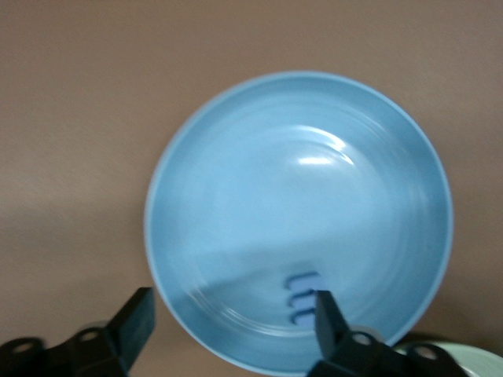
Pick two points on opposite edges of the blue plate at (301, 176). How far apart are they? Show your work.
Physical size ≈ 19.6 cm
Edges: (152, 270), (442, 170)
Size in the image = √((442 − 152)² + (270 − 170)²) = 307 px
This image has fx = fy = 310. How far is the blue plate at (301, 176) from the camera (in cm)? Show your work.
Depth = focal length × physical size ÷ size in the image = 310 × 19.6 ÷ 307 = 19.8 cm
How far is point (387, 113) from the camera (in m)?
0.195
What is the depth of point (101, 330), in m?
0.117
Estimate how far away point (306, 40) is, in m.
0.210
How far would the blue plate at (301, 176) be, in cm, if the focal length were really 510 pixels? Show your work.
Depth = focal length × physical size ÷ size in the image = 510 × 19.6 ÷ 307 = 32.6 cm
